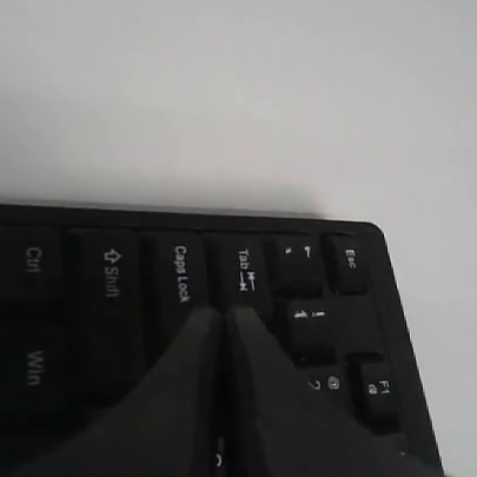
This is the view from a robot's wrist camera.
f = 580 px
Input: my fingertips and the keyboard @ (108, 277), less than 0.051 m apart?
Output: yes
